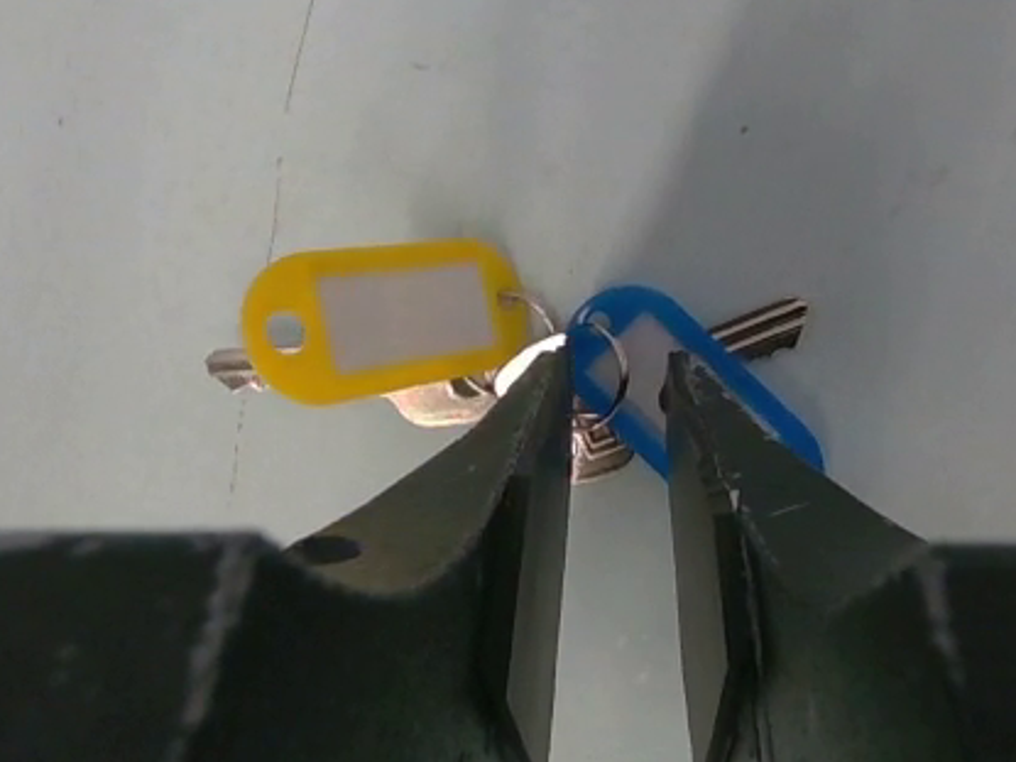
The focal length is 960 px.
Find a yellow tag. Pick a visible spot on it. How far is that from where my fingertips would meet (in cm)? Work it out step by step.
Where the fingertips would meet: at (617, 371), depth ≈ 14.9 cm
Yellow tag: at (395, 317), depth ≈ 15.0 cm
Forward = object depth - fingertip depth = 15.0 - 14.9 = 0.1 cm
Right of the fingertips ≈ -3.5 cm
Down from the fingertips ≈ -0.8 cm
Straight-line distance = sqrt(forward^2 + right^2 + down^2) = sqrt(0.1^2 + (-3.5)^2 + (-0.8)^2) = 3.6 cm
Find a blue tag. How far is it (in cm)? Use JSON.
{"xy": [649, 324], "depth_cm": 15.9}
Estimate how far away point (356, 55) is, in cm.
17.3
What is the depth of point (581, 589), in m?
0.169
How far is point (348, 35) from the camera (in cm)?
17.3
